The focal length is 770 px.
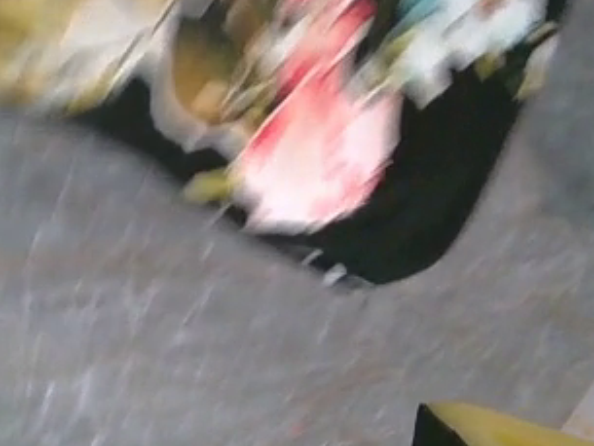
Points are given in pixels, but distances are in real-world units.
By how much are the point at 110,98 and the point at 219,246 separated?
0.118 metres

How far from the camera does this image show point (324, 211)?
19.0cm

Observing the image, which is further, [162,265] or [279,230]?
[162,265]

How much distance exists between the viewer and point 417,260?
228mm

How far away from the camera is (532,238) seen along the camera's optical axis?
415mm

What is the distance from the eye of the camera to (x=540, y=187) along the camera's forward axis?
393 millimetres

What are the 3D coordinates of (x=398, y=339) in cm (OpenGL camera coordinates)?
(4.4, -5.2, -36.5)

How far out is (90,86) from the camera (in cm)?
13.0

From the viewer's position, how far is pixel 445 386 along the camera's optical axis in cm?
42.9

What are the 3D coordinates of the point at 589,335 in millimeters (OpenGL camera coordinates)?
(192, -74, -557)

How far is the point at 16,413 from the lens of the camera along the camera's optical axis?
8.64 inches

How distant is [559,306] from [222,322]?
287 millimetres

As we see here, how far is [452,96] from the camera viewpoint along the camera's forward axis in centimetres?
21.4

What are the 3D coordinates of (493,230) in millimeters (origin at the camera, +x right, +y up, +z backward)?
(90, -3, -380)

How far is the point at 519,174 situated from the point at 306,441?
15.4 centimetres

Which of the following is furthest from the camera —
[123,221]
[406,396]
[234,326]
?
[406,396]

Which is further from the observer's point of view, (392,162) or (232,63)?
(392,162)

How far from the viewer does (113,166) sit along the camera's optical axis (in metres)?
0.201

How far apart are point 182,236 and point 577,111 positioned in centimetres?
22.9

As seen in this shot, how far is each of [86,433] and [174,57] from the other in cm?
15.4

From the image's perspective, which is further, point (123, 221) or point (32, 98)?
point (123, 221)

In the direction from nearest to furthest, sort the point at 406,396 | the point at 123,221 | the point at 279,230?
the point at 279,230 → the point at 123,221 → the point at 406,396

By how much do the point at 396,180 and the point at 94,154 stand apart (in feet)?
0.259
